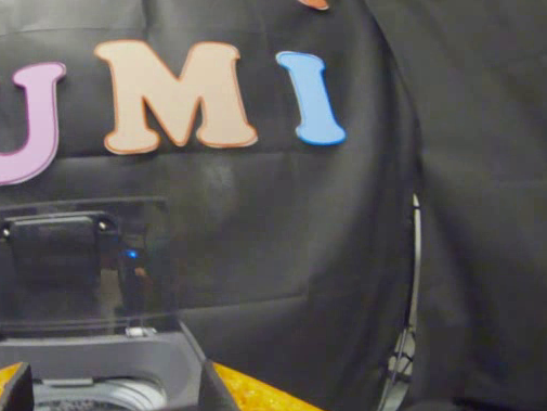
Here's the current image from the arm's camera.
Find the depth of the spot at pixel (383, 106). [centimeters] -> about 99.2 cm
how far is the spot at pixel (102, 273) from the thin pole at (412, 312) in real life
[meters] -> about 1.003 m
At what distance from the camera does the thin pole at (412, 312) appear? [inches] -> about 42.4 in
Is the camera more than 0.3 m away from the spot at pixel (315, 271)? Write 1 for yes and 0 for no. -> 1
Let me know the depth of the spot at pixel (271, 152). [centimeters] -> about 80.2 cm
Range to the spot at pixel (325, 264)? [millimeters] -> about 845 mm
